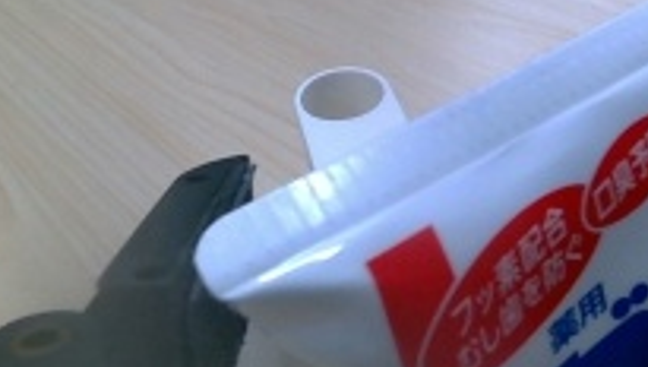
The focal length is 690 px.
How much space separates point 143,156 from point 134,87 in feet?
0.190

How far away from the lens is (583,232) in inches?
2.26

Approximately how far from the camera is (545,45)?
33.2cm

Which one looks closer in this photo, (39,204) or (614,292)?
(614,292)

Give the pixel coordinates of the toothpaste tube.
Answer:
(497, 261)

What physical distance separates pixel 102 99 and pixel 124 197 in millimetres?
78

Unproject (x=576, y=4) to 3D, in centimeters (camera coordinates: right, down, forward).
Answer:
(13.6, -9.6, 35.6)

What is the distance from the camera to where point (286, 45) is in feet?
1.188

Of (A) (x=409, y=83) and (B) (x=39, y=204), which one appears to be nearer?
(B) (x=39, y=204)

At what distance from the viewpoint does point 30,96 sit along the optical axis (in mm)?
358

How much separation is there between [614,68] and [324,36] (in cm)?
31.4

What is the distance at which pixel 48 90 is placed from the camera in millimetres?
361

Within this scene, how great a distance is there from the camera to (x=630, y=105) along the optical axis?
0.191 feet

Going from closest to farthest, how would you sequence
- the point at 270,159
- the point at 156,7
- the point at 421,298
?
the point at 421,298, the point at 270,159, the point at 156,7

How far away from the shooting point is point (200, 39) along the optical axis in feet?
1.242

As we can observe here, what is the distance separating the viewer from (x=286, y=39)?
1.206 ft

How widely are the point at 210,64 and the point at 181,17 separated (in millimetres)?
58

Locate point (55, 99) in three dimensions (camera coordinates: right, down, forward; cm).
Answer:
(-13.4, -4.2, 35.4)
